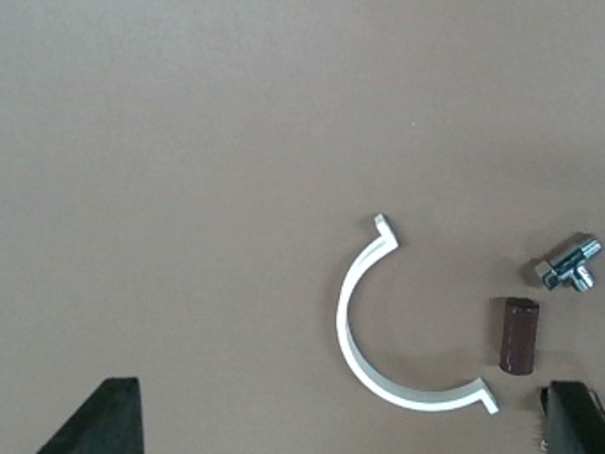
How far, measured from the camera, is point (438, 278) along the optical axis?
0.60 m

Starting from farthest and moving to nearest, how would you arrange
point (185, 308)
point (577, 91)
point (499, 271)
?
point (185, 308), point (499, 271), point (577, 91)

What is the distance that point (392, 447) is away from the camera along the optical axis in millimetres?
644

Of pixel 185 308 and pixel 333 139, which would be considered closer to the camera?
pixel 333 139

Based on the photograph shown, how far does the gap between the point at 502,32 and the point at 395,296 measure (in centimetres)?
24.5

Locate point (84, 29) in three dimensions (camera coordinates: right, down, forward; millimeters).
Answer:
(-180, -166, 587)

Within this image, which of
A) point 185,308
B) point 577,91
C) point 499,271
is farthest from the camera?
point 185,308

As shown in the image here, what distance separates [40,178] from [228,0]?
8.83 inches

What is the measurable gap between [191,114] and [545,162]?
0.30 m

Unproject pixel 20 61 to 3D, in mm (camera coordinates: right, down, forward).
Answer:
(-235, -141, 600)

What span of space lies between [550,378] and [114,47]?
47.7cm

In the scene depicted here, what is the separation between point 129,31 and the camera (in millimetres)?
583

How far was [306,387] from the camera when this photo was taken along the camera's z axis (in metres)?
0.64

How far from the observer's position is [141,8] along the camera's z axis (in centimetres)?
57.7

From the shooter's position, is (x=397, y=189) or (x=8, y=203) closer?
(x=397, y=189)

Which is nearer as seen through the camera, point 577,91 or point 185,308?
point 577,91

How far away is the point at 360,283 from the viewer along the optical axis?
61.2cm

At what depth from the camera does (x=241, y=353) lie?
2.098ft

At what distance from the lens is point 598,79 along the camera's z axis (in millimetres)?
546

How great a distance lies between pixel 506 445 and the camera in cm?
63.2

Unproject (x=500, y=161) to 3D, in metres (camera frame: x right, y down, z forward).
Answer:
(0.170, -0.056, 0.572)

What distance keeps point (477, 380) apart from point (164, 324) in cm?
28.3

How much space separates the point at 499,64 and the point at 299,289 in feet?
0.85
